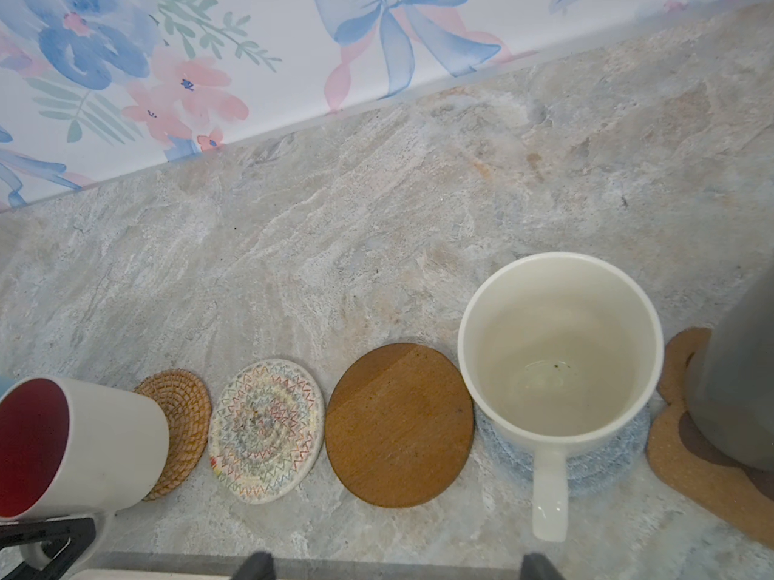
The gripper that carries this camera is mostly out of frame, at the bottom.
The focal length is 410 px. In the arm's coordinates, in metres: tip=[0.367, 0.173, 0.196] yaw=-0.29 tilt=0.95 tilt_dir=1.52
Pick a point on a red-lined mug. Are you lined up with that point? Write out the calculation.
Red-lined mug: at (71, 445)
Going straight down, the gripper lands at: (483, 557)
Offset right in the picture: about -0.228 m
Offset up in the picture: about 0.060 m
Picture right, in the arm's axes = (cos(yaw), sin(yaw)) = (cos(-0.29), sin(-0.29)) = (0.958, -0.286)
Picture up, in the arm's axes = (-sin(yaw), cos(yaw)) = (0.286, 0.958)
Move = offset right * picture right + offset up * picture up = -0.228 * (0.958, -0.286) + 0.060 * (0.286, 0.958) = (-0.201, 0.123) m
Goal = tip + move = (0.367, 0.173) + (-0.201, 0.123) = (0.166, 0.296) m
Length of the move = sqrt((-0.201)^2 + 0.123^2) = 0.236 m
Lined up (within 0.02 m)? 0.236 >= 0.02, so no
